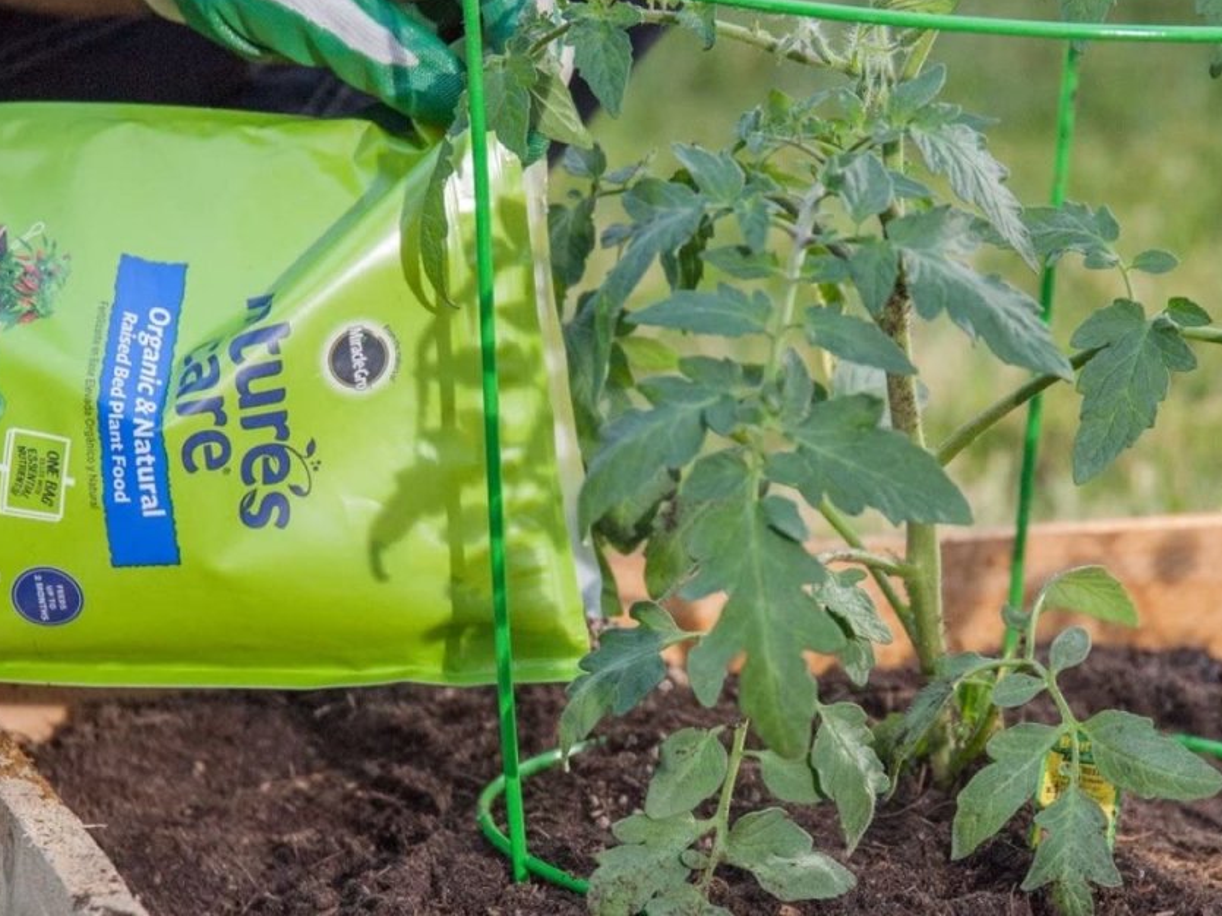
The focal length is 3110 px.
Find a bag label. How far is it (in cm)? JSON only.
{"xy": [141, 413], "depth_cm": 132.4}
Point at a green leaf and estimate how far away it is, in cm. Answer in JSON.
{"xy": [761, 622], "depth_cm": 109.4}
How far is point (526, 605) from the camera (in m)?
1.344
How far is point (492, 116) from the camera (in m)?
1.242
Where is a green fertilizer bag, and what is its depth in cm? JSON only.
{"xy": [152, 395], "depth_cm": 132.5}
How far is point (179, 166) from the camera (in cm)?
137.3
